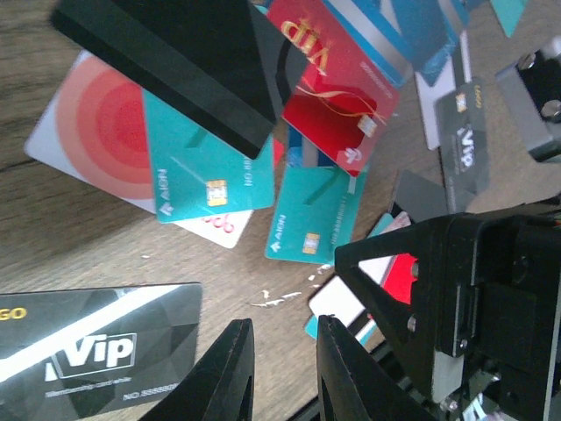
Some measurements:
- For the white card at (x=82, y=136) to reach the teal card at (x=318, y=202), which depth direction relative to the camera is needed: farther or closer?
- farther
- With respect to the white card at (x=82, y=136), does the teal card at (x=318, y=202) appear down or up in the frame?
- down
- How should the gripper move laterally to line up with the black VIP card at (x=465, y=157): to the right or to the left?
- right
- Across the image, toward the black VIP card at (x=465, y=157), which way does the teal card at (x=318, y=202) need to go? Left or right?
- right
